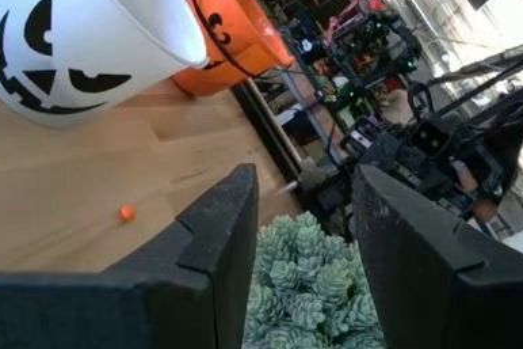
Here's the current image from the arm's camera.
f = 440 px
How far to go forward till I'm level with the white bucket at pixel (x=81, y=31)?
approximately 0.173 metres
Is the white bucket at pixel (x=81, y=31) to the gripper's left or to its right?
left
